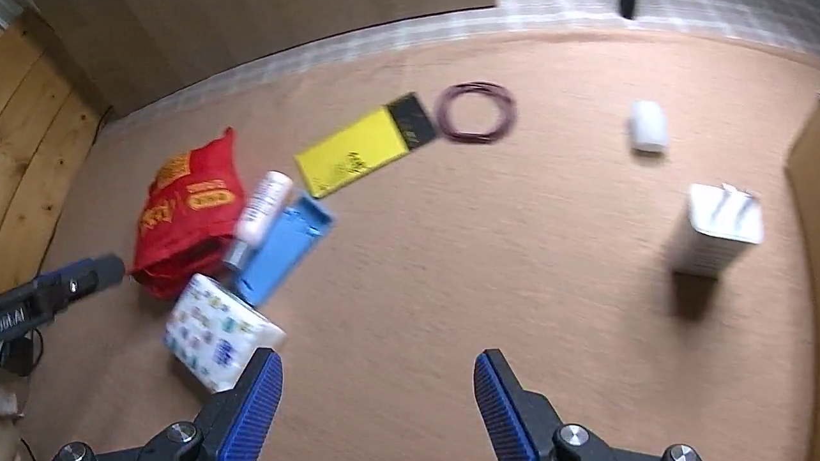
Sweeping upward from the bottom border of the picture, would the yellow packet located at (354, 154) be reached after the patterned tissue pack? Yes
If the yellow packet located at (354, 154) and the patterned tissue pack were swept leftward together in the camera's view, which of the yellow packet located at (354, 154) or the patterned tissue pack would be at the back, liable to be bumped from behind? The yellow packet
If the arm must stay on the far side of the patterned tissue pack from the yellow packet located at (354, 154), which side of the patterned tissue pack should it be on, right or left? Left
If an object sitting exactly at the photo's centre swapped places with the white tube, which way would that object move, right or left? Left
